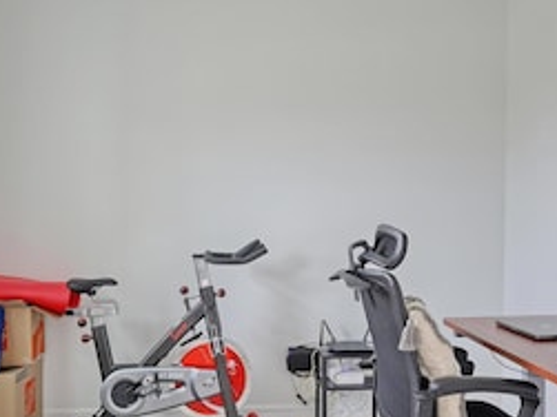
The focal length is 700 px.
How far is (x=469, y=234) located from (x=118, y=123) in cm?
228

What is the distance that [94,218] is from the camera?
13.9 ft

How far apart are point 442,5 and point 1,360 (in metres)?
3.36

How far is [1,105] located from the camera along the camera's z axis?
419 centimetres

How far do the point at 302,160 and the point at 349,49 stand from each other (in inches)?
29.4

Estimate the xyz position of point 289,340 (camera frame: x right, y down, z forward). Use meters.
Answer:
(0.06, 0.82, 4.34)

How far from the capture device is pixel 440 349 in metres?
2.35

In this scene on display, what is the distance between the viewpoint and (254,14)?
4.33m

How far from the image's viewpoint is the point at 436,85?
443 centimetres

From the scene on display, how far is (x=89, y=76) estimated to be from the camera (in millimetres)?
4251

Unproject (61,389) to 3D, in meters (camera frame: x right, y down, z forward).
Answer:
(-1.33, 1.10, 4.19)

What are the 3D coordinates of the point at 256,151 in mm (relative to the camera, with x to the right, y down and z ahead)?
(-143, -347, 4334)

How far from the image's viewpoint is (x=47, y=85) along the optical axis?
423 centimetres

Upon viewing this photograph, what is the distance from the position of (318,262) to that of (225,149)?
2.97 ft

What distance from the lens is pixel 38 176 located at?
4.21m

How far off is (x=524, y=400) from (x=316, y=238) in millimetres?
2159

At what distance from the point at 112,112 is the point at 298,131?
3.77 ft

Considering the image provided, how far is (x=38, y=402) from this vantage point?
4.09 metres
